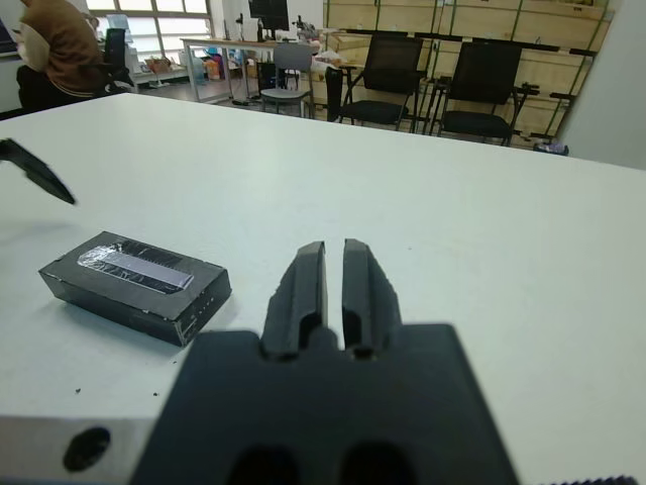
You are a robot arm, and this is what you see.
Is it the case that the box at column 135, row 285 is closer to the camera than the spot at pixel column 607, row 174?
yes
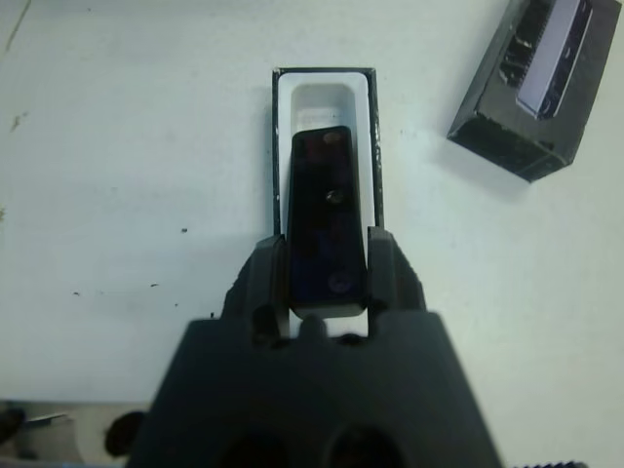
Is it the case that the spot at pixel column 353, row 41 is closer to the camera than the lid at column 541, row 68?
no
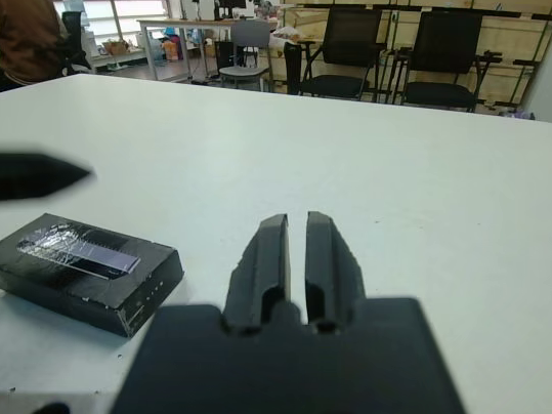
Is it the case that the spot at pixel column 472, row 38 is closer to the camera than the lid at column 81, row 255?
no
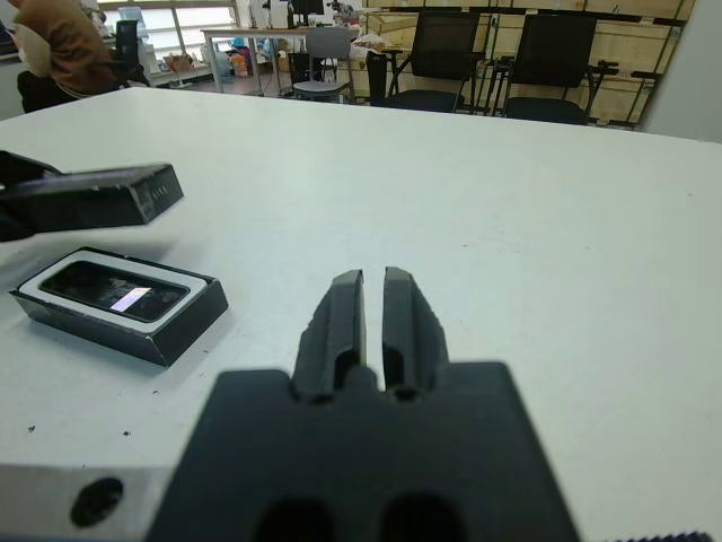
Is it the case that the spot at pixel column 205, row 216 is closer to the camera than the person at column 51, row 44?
yes
